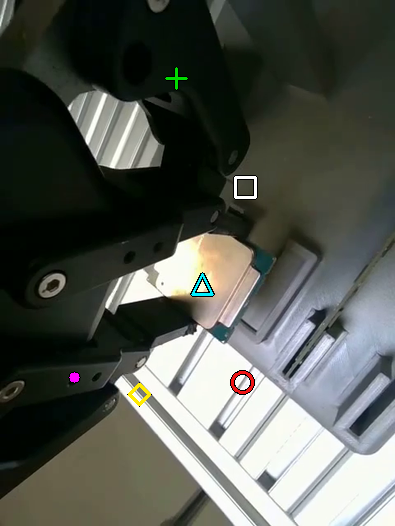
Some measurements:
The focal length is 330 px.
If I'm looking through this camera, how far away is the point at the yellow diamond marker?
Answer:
24.7 cm
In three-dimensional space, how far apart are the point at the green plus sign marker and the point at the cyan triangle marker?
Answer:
8.6 cm
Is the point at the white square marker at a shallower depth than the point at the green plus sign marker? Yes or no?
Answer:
no
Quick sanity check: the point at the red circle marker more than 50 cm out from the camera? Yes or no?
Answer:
no
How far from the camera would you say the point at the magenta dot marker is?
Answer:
8.5 cm
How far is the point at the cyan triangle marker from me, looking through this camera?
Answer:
14.1 cm
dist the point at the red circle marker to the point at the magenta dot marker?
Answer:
14.0 cm
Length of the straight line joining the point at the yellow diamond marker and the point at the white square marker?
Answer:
17.1 cm
